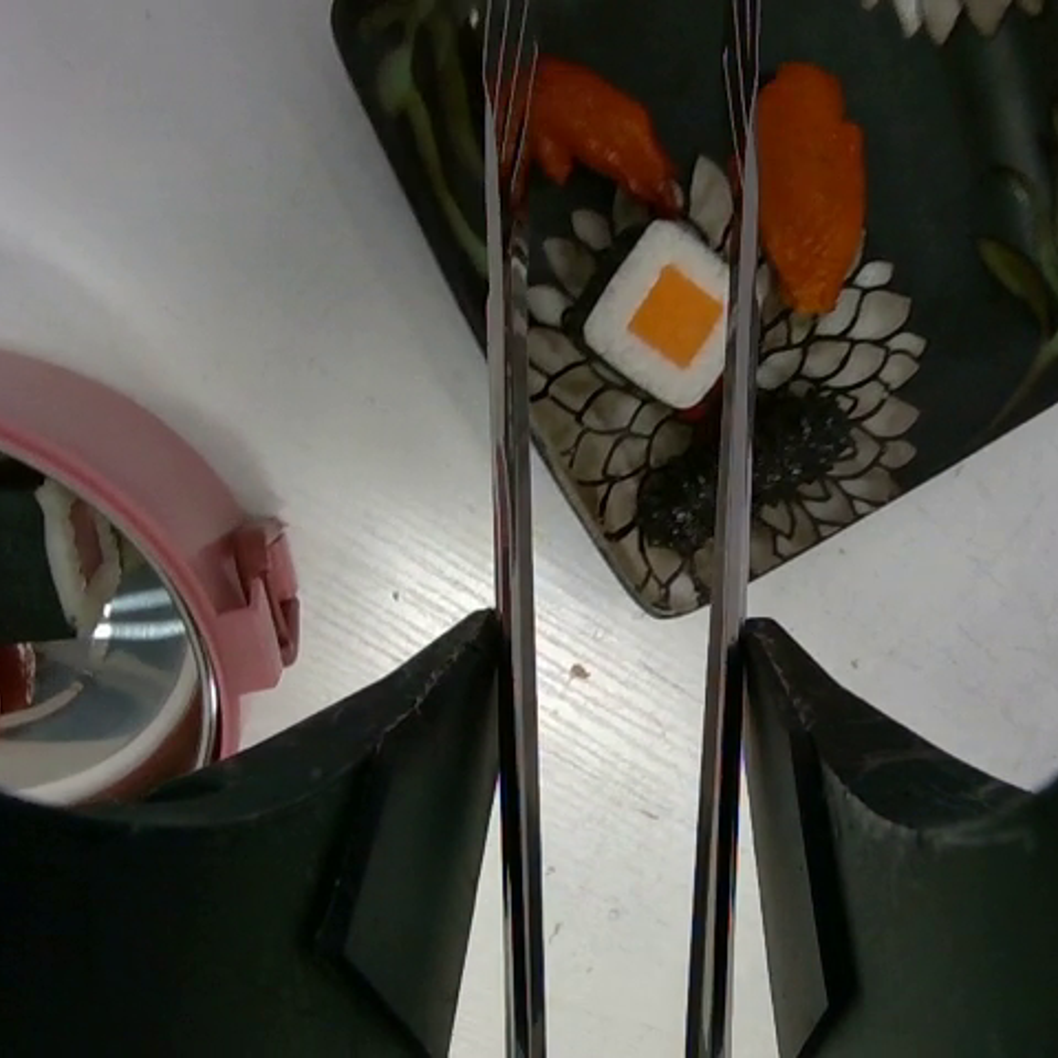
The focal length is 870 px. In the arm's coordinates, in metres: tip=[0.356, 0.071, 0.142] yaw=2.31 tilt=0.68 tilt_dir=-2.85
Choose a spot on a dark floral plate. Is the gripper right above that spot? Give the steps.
Dark floral plate: pixel (1001, 265)
Spot straight below the gripper: (503, 481)
Error right in the image ≈ 0.161 m
Error up in the image ≈ 0.064 m
Image right, in the arm's axes = (cos(yaw), sin(yaw)) = (cos(2.31), sin(2.31)) = (-0.674, 0.739)
Image up, in the arm's axes = (-sin(yaw), cos(yaw)) = (-0.739, -0.674)
Move = error right * image right + error up * image up = 0.161 * (-0.674, 0.739) + 0.064 * (-0.739, -0.674) = (-0.156, 0.076) m
New position = tip + move = (0.356, 0.071) + (-0.156, 0.076) = (0.200, 0.147) m
Length of the move = sqrt((-0.156)^2 + 0.076^2) = 0.174 m
Lined up (within 0.02 m)? 0.174 >= 0.02, so no
